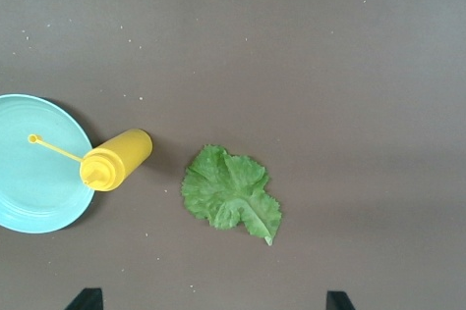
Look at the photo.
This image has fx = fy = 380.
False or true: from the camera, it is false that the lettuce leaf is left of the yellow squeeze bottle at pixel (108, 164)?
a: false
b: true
b: true
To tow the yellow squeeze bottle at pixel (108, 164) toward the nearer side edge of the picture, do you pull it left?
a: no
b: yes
b: yes
